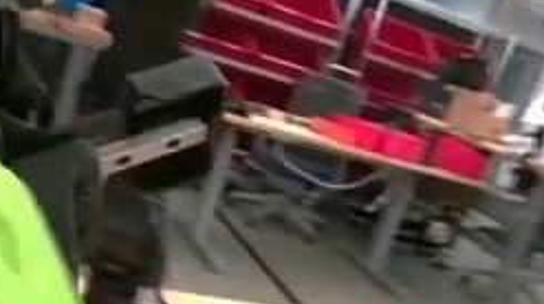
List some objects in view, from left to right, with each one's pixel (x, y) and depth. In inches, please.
1. office chair: [285, 183]; 155.3 in
2. red storage bin: [366, 133]; 134.6 in
3. red storage bin: [395, 144]; 136.5 in
4. red storage bin: [401, 42]; 177.3 in
5. red storage bin: [452, 155]; 142.1 in
6. cardboard box: [470, 113]; 152.8 in

